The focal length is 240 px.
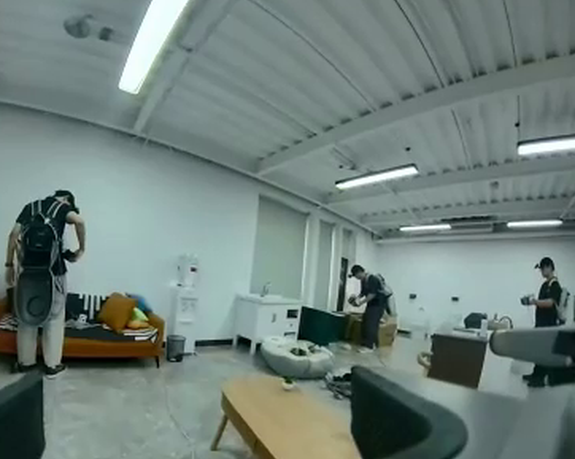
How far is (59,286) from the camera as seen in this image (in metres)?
1.24

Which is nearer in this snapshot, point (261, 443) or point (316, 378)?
point (261, 443)

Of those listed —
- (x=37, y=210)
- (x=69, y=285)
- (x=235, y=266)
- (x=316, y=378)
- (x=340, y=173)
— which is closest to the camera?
(x=37, y=210)

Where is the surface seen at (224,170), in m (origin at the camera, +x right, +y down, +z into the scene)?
(-0.927, -0.925, 3.599)

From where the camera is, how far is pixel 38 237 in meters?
1.12

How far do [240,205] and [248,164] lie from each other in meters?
0.66

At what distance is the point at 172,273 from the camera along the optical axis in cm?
276.1

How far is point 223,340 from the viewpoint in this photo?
3.26 m

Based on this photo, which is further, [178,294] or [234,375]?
[178,294]

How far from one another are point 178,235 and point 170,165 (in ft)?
3.16

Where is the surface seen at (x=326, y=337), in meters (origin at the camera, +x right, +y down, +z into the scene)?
(0.757, 1.864, 4.104)

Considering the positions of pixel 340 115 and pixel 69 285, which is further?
pixel 340 115

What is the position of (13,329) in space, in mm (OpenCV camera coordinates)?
(-2090, 770, 962)

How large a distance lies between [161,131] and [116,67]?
103.8cm

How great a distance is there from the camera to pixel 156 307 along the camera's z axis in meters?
2.54

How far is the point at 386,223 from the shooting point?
19.975 ft

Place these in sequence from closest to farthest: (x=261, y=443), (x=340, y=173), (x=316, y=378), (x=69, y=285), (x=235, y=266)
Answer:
1. (x=261, y=443)
2. (x=69, y=285)
3. (x=316, y=378)
4. (x=235, y=266)
5. (x=340, y=173)

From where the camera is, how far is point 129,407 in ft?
3.76

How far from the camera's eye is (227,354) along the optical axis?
287.7 cm

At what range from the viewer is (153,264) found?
2579 mm

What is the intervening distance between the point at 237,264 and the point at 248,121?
2.04m

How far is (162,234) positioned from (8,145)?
2.14m

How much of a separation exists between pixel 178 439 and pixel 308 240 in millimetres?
4435
